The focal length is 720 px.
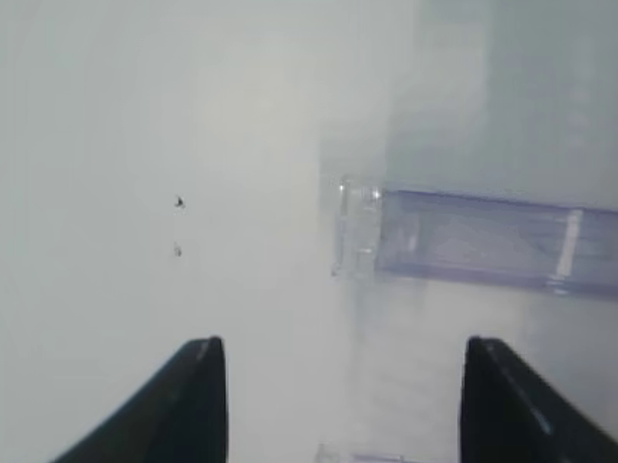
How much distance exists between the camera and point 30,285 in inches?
11.75

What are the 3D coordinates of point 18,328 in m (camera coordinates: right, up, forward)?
(-0.118, -0.039, 0.304)

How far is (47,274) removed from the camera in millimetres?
296

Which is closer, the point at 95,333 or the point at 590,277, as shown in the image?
the point at 590,277

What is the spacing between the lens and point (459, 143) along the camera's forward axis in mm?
265

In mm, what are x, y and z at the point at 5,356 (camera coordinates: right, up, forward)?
(-125, -51, 307)

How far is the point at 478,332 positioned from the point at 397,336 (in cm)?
3.2

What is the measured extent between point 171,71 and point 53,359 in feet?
0.422

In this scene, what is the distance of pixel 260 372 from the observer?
0.297m

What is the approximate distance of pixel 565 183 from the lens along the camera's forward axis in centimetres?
26.4

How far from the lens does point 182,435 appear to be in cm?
9.3

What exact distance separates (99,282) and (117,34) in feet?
0.320

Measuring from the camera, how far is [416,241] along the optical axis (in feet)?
0.905

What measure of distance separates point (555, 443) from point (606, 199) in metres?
0.201

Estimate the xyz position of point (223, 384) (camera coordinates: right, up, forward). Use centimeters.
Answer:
(-1.4, -2.4, 11.7)

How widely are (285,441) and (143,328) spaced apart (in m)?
0.074

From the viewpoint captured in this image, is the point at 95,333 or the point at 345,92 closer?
the point at 345,92

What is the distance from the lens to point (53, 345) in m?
0.304

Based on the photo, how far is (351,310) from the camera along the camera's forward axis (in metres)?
0.286

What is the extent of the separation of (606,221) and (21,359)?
239mm
